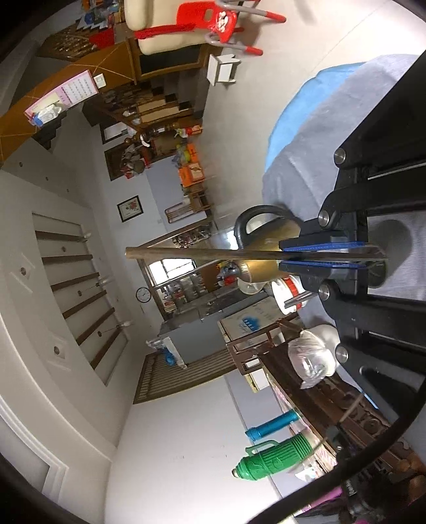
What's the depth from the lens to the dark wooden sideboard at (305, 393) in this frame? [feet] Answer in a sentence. Its depth is about 2.1 ft.
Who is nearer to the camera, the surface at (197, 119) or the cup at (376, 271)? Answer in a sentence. The nearer one is the cup at (376, 271).
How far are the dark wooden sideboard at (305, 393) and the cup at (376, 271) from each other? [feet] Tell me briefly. 2.1 ft
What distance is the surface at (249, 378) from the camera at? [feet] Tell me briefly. Maybe 5.6 ft.
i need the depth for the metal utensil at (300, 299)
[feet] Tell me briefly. About 1.0 ft from the camera.
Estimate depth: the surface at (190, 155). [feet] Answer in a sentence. The camera is 12.7 ft from the surface at (190, 155).
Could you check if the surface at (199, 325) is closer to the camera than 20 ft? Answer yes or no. Yes.
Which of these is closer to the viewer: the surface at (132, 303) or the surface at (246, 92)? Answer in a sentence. The surface at (246, 92) is closer to the camera.
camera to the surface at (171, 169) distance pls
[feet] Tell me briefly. Depth: 14.5 ft.
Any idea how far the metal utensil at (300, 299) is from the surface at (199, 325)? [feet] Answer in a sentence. That's roughly 9.2 ft.
